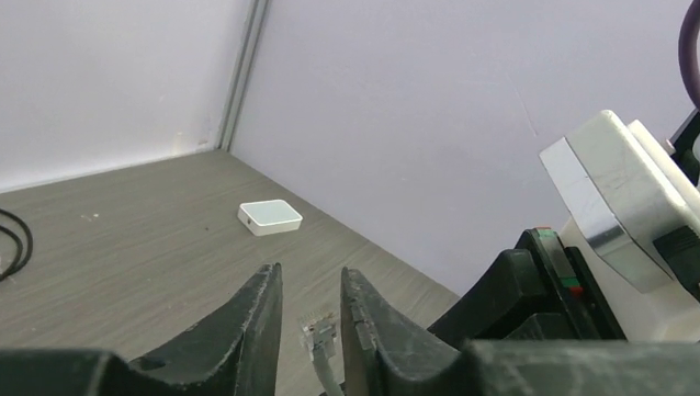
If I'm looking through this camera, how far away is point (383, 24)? It's 34 in away.
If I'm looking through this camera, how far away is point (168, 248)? It's 27 in away.
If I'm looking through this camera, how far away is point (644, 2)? It's 27 in away.
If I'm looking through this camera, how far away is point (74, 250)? It's 24 in away.
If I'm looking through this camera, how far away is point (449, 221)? It's 35 in away.
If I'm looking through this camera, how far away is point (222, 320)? It's 4 in away.
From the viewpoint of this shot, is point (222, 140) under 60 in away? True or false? true
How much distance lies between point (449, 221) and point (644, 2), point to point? I get 17 in.
